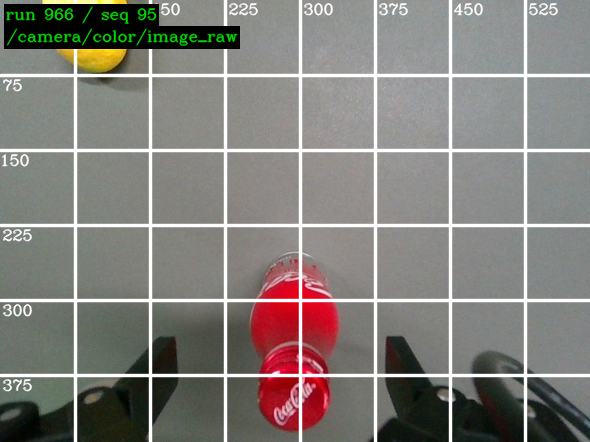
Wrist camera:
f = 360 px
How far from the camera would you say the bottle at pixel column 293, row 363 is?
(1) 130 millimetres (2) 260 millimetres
1
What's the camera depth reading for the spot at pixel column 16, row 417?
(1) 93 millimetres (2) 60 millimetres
1
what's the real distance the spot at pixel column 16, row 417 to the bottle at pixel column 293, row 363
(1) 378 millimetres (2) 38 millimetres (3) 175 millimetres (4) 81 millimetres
4
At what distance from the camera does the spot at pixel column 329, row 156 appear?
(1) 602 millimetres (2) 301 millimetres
2
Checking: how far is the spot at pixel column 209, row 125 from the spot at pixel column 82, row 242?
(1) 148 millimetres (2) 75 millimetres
1
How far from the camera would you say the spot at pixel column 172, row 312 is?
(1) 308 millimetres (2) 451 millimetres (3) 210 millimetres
1
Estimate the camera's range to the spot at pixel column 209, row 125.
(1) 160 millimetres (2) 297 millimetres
2
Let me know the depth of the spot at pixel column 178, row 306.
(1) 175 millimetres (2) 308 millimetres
2
